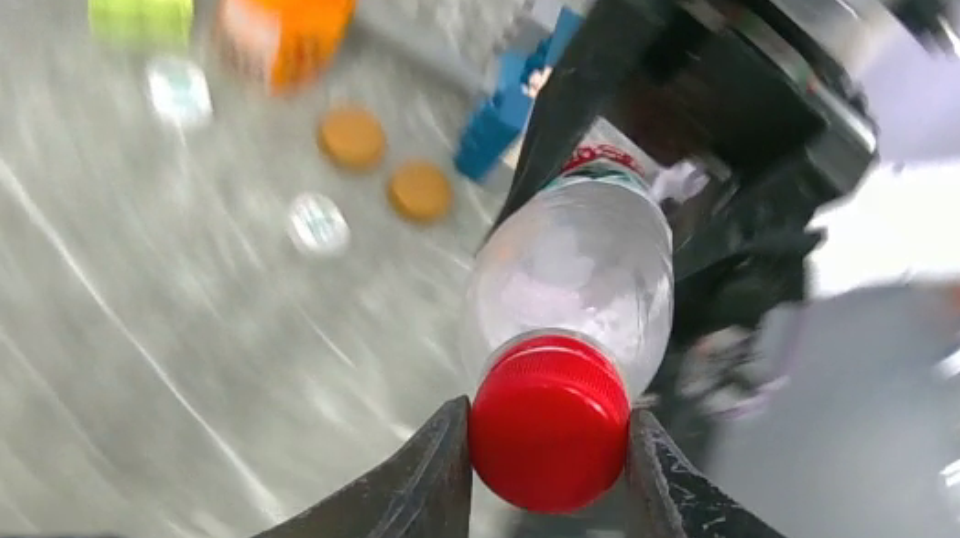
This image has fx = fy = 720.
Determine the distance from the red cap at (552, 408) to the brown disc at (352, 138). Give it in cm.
Roughly 35.1 cm in a straight line.
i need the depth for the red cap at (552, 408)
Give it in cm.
About 13.3 cm from the camera.
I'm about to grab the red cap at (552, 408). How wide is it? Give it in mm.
Around 30 mm, I'd say.
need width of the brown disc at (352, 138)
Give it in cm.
It's about 4.0 cm across.
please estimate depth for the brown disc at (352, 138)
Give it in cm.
Its depth is about 42.9 cm.
